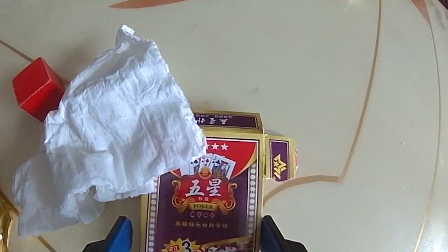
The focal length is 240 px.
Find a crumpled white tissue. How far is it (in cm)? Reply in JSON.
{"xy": [114, 137], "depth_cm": 11.3}
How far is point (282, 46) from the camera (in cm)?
16.1
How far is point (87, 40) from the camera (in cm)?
16.8
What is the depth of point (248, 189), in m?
0.11
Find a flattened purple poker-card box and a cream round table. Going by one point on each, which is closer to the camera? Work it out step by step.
Flattened purple poker-card box: at (201, 220), depth ~ 10.8 cm
Cream round table: at (353, 129), depth ~ 14.4 cm
Comparison: 10.8 < 14.4
Closer to the camera: flattened purple poker-card box
